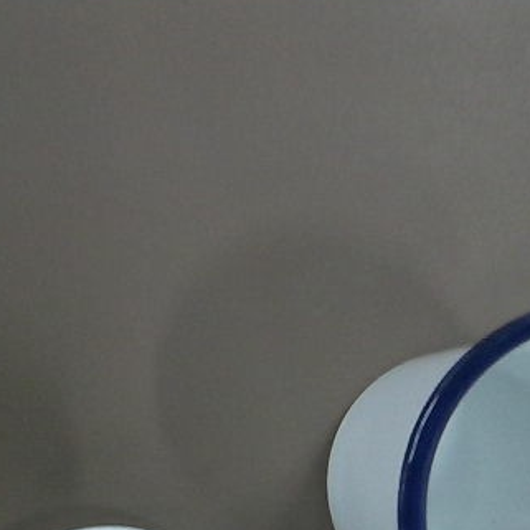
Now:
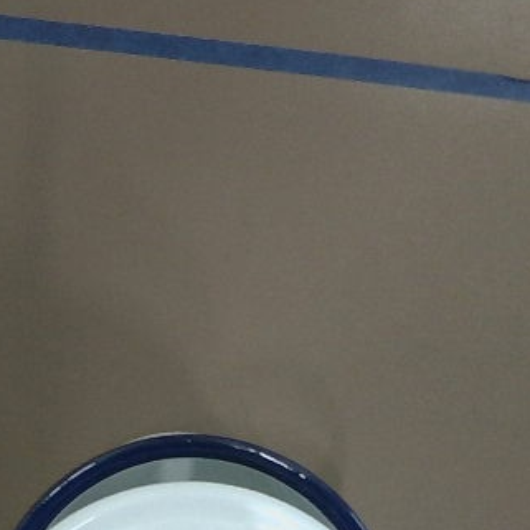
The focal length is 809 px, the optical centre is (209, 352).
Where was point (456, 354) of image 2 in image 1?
out of view
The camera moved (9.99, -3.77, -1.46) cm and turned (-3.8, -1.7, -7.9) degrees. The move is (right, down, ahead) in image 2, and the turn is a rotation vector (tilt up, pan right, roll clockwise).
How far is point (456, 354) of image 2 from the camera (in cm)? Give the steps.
In image 1: out of view, so can't triangulate
Estimated depth: about 30.7 cm
